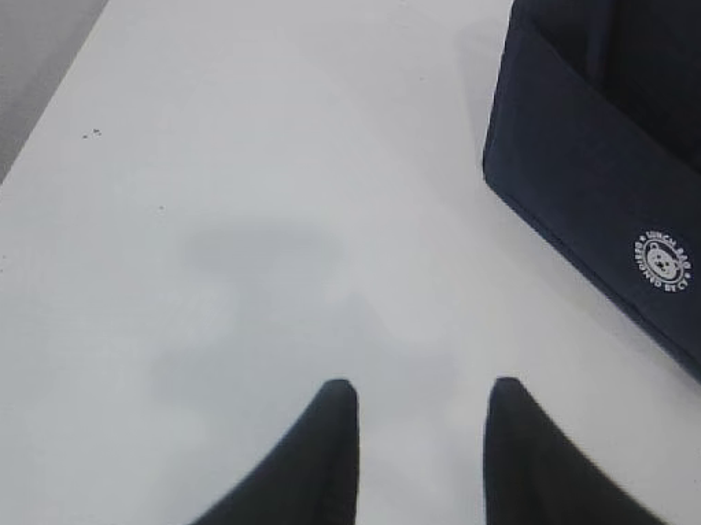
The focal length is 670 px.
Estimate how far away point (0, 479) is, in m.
0.235
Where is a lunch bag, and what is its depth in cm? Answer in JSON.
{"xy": [685, 148], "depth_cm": 22.4}
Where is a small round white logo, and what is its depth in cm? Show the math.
Pixel: (667, 258)
Opposite edges: (638, 237), (687, 286)
Apparent size = √((687 − 638)² + (286 − 237)²) = 69 px
Actual size ≈ 2.4 cm
Distance from the camera = focal length × actual size / apparent size = 670 × 2.4 / 69 = 23.3 cm
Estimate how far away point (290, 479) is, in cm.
8.4
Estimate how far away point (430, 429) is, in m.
0.251
